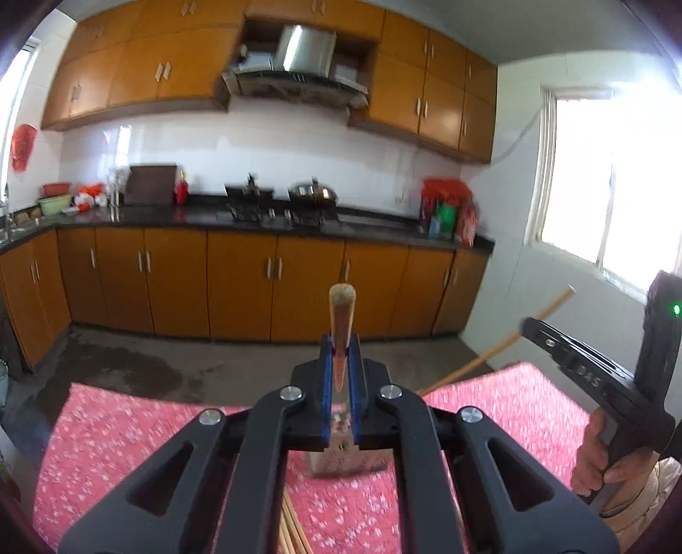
1. What's the camera's distance to pixel (327,501)?
Somewhere near 0.27 metres.
2. What distance is pixel (195,311) from the camera at?
The depth is 1.33 metres.
3. How far is it from pixel (516,247) over to pixel (455,124)?
Roughly 0.98 metres in a straight line.
4. Depth of pixel (406,116) from the viewer?
It's 1.41 metres away.
